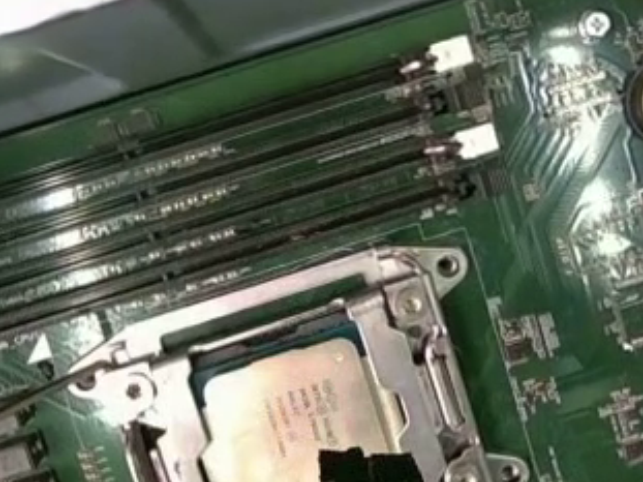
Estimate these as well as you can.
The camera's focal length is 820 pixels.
Determine the distance from the motherboard near x=627, y=284 to the lowered cpu cover near x=404, y=350. (Unit: mm) Just the number. -> 60
How long would a straight line from the point at x=389, y=149 to the point at x=176, y=21 be in mm? Just the number. -> 83
Range to the motherboard near x=627, y=284 in mm? Just the number. -> 209
Which is nearest the camera out of the point at x=176, y=21 and the point at x=209, y=98? -> point at x=176, y=21
Compute the depth of the lowered cpu cover near x=404, y=350 in camera coordinates. (Unit: mm) Just the number. -> 201
Please tell me the depth of the point at x=501, y=203 as seen from the camera. (Unit: mm) Just the number. -> 204
